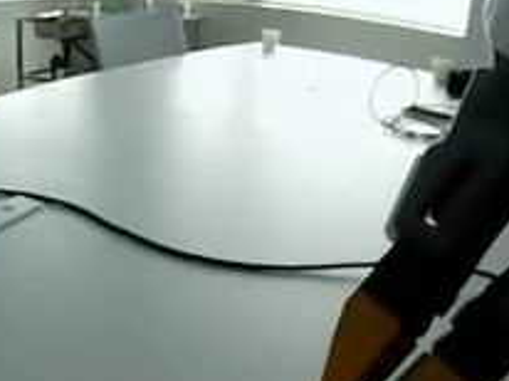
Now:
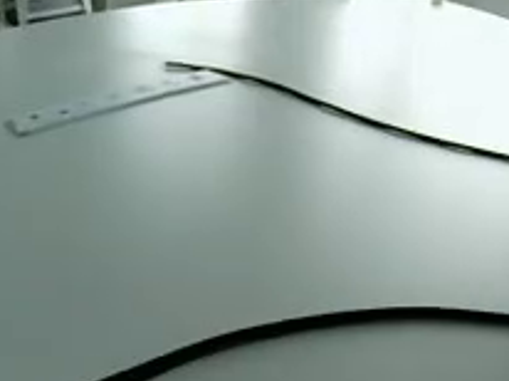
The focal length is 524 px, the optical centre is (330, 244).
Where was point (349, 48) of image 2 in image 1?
[171, 133]
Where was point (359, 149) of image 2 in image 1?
[174, 278]
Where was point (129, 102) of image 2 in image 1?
out of view
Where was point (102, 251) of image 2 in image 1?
out of view
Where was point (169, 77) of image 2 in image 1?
out of view
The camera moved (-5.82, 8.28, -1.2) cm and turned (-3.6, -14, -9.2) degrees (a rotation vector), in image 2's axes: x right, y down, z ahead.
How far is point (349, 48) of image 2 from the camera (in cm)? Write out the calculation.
Match in image 1: (171, 133)
Lens distortion: too large to triangulate
Depth ≈ 92.0 cm
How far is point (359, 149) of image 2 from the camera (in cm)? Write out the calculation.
Match in image 1: (174, 278)
Lens distortion: too large to triangulate
Depth ≈ 52.7 cm
